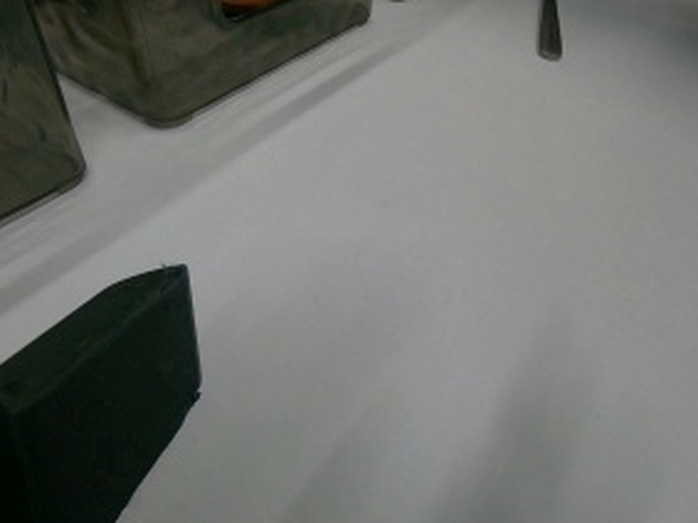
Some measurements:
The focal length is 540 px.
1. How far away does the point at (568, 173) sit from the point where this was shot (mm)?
~220 millimeters
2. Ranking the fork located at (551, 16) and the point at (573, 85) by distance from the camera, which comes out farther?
The fork located at (551, 16)
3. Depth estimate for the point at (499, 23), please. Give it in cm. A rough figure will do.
~31 centimeters
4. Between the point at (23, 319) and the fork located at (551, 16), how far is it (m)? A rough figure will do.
~0.32 meters
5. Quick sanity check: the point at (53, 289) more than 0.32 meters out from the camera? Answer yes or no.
No
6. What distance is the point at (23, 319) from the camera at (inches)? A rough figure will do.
~6 inches
